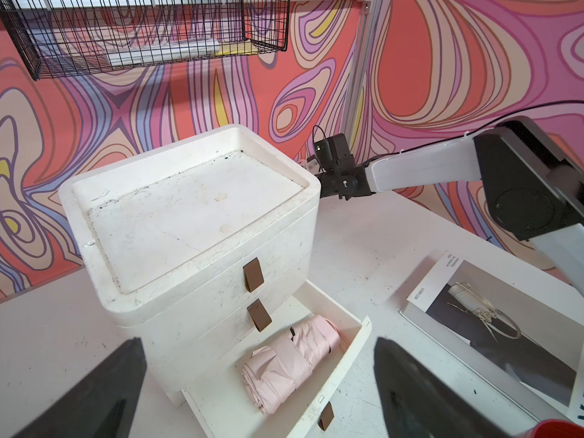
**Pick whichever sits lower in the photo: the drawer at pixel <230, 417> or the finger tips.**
the drawer at pixel <230, 417>

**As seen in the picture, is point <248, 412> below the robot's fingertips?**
yes

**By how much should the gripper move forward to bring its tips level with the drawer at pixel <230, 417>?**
126 mm

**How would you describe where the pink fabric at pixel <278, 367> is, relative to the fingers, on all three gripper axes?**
30 mm to the right, 250 mm down and 157 mm forward

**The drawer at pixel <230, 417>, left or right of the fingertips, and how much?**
39 mm to the left

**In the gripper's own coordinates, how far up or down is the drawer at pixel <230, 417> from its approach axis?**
309 mm down

